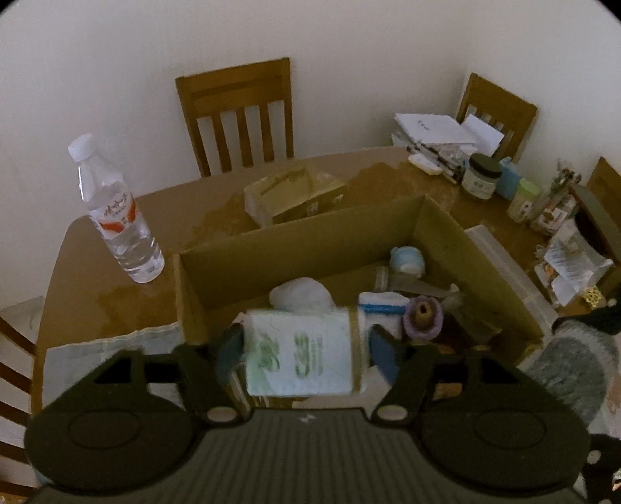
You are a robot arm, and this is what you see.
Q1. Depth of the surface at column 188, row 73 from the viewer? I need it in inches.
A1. ~28.1 inches

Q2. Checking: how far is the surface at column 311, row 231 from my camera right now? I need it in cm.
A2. ~28.9 centimeters

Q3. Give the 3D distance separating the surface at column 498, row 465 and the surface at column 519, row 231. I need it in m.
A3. ~0.548 meters

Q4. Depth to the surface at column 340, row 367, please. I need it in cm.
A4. ~12.8 centimeters

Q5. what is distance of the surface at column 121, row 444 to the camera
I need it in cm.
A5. ~4.2 centimeters

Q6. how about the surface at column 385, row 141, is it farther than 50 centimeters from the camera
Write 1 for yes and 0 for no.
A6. 1

